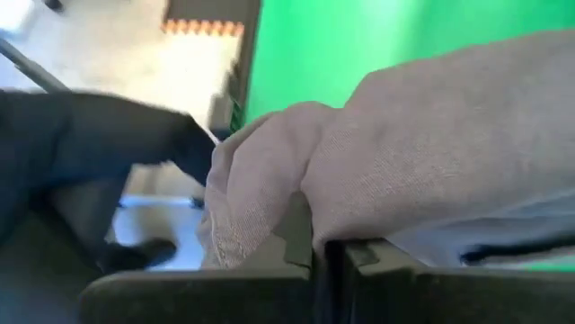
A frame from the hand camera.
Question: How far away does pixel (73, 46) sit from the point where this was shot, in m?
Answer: roughly 1.533 meters

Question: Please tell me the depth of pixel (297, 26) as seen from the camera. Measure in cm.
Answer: roughly 43.8 centimeters

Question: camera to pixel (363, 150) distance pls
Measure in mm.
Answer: roughly 89 millimeters

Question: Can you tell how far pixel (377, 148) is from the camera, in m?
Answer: roughly 0.087 meters

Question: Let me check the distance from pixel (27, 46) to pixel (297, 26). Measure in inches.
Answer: roughly 73.5 inches

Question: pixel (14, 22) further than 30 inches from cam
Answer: yes

